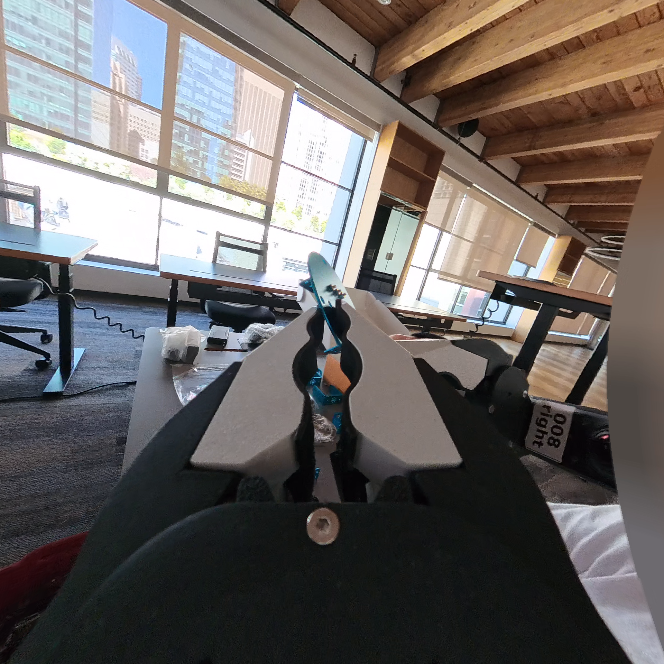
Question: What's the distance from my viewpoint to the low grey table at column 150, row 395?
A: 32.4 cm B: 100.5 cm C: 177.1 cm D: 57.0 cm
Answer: D: 57.0 cm

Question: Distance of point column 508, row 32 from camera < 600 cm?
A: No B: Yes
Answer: B: Yes

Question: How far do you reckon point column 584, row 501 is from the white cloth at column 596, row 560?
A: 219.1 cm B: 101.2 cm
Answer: A: 219.1 cm

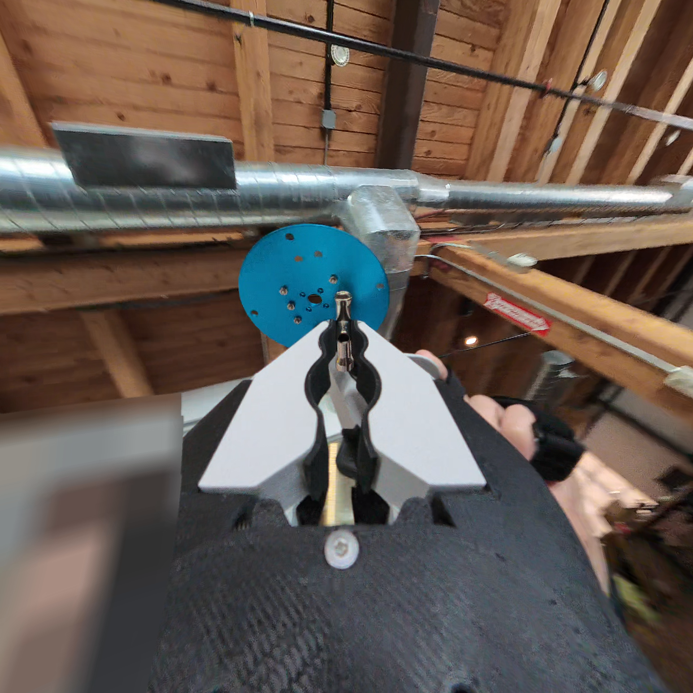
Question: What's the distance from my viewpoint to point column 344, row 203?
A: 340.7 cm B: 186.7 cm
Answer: B: 186.7 cm

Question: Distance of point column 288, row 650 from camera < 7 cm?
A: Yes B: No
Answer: A: Yes

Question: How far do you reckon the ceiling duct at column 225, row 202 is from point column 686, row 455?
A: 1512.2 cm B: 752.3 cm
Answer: B: 752.3 cm

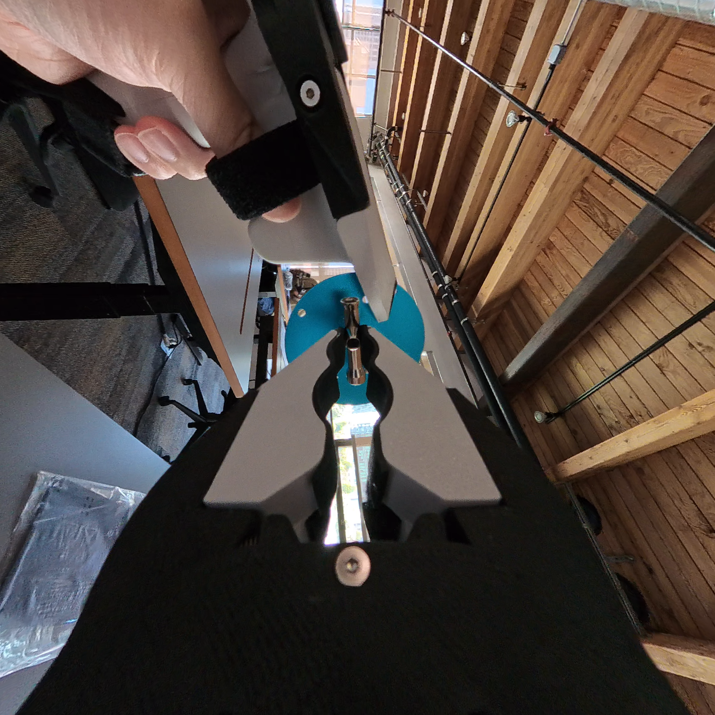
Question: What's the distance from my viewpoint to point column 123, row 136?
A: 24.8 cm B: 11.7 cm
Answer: B: 11.7 cm

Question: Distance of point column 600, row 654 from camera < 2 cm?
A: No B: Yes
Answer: A: No

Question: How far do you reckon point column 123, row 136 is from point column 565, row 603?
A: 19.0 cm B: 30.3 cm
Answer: A: 19.0 cm

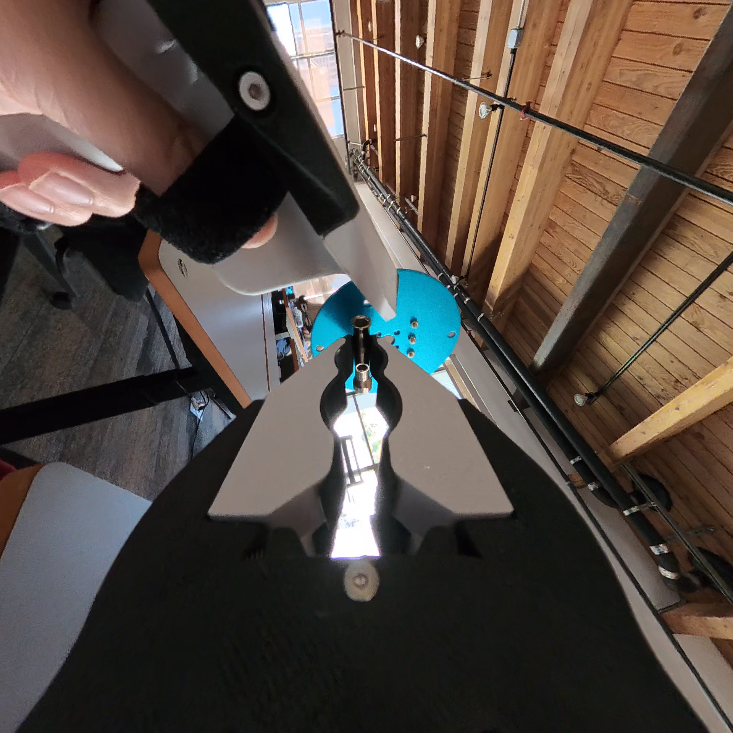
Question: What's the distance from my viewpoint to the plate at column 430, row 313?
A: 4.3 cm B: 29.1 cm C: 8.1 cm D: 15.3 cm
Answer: D: 15.3 cm

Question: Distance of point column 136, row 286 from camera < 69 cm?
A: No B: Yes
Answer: A: No

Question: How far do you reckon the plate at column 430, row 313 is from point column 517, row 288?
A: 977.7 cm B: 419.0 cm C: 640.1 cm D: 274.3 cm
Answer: B: 419.0 cm

